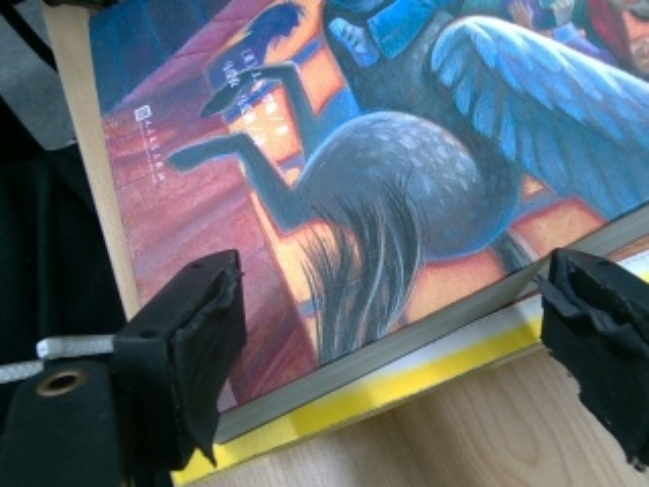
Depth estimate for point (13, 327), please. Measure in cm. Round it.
Approximately 21 cm.

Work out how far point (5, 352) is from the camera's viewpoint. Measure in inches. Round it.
Approximately 8 in.

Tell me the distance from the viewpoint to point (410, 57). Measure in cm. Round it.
Approximately 13 cm.

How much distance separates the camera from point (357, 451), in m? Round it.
Approximately 0.15 m.

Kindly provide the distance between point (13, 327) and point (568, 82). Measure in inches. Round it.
Approximately 9 in.

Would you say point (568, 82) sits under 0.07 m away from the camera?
Nope.

